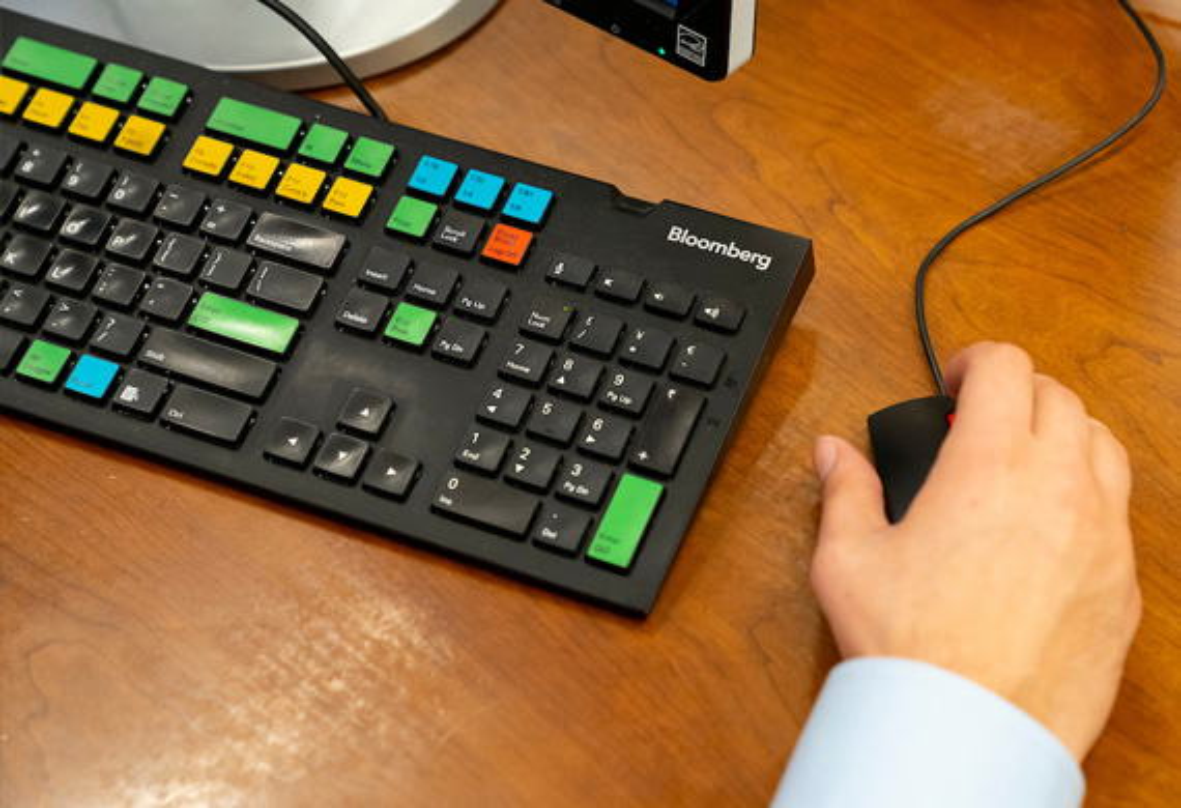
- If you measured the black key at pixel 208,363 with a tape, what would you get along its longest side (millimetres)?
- 49 millimetres
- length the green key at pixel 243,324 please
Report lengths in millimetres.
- 39 millimetres
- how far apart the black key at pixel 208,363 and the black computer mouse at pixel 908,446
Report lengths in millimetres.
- 260 millimetres
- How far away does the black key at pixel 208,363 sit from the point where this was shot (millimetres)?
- 721 millimetres
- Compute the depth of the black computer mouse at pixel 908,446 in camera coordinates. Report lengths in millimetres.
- 690 millimetres
